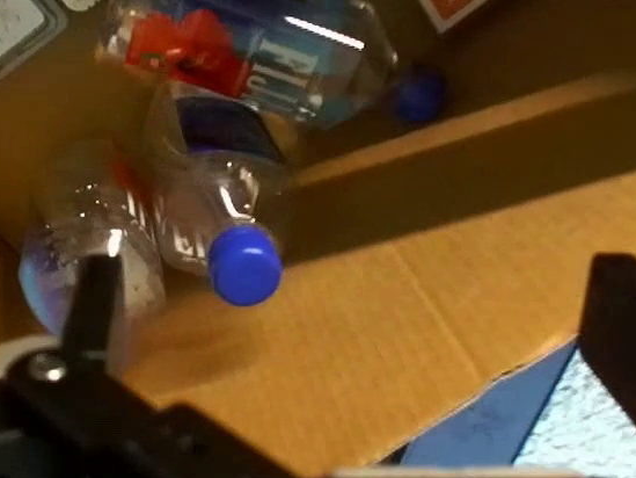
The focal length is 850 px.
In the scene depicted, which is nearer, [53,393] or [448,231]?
[53,393]

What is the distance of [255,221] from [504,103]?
0.475 feet

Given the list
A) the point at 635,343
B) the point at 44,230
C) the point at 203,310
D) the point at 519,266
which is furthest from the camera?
the point at 203,310

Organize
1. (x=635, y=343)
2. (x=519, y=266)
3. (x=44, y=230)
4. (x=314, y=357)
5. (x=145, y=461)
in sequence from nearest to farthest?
(x=145, y=461), (x=635, y=343), (x=519, y=266), (x=314, y=357), (x=44, y=230)

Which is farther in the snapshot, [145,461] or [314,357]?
[314,357]

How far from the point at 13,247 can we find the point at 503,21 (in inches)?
12.78

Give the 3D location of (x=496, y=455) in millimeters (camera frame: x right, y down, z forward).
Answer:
(102, 126, 521)

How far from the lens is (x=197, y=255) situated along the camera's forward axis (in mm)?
394

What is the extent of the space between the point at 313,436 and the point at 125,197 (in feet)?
0.515

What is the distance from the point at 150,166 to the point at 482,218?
16.8 cm

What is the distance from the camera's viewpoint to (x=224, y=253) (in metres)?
0.353

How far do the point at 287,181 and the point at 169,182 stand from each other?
2.30 inches

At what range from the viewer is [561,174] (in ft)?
1.240

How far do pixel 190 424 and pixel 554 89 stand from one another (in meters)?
0.367

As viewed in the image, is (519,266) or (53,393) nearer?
(53,393)

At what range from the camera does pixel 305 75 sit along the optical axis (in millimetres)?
430

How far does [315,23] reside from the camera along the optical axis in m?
0.421

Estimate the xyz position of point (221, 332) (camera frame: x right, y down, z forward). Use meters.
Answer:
(-0.050, 0.048, 0.433)

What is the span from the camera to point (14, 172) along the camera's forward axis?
1.615ft

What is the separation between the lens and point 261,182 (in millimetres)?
402

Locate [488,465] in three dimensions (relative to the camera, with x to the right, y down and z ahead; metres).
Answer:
(0.098, 0.133, 0.523)

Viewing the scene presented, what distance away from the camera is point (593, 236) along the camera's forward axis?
0.341 metres

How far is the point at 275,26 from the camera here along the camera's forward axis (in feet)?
1.362
